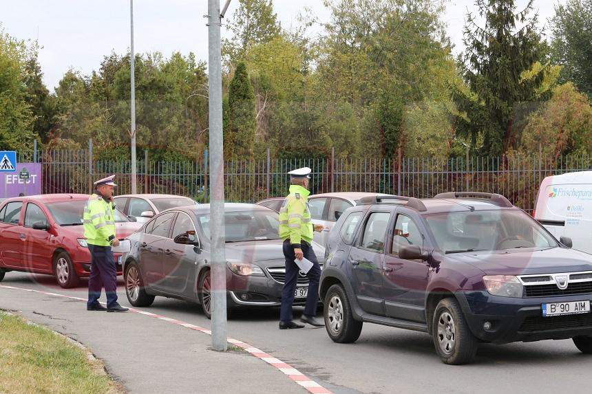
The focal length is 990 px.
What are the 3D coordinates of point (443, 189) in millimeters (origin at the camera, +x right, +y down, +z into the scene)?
(4482, -230, 30078)

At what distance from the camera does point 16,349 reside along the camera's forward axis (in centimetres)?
971

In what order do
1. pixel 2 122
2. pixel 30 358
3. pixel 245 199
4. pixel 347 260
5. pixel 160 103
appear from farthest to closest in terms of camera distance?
1. pixel 160 103
2. pixel 2 122
3. pixel 245 199
4. pixel 347 260
5. pixel 30 358

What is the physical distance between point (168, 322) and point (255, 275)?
1.32 meters

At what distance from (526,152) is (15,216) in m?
23.9

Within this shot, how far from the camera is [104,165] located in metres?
38.9

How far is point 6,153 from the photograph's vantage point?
101 feet

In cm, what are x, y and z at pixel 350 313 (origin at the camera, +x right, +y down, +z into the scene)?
(62, 134, 1138)

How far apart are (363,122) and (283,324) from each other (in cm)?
3205

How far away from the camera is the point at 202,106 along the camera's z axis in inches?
2596

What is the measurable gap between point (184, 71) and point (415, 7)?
17.7m

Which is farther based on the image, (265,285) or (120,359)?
(265,285)

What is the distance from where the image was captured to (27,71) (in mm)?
62438

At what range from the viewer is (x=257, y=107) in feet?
192

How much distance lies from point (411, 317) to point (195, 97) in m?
57.2

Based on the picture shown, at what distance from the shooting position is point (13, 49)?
52969 mm

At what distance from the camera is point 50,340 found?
426 inches

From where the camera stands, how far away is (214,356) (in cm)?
1018

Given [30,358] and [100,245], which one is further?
[100,245]

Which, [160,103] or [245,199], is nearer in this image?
[245,199]

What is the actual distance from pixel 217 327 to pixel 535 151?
111 feet

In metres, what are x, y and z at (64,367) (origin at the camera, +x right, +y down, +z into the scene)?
(-2.12, 1.56, 9.06)

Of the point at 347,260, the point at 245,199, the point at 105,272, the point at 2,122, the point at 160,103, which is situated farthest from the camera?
the point at 160,103
